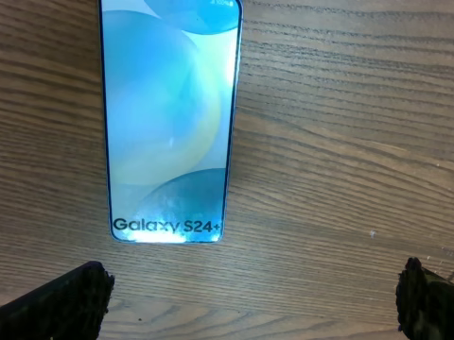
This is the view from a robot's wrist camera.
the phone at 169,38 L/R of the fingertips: Left.
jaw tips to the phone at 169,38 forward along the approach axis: 4 in.
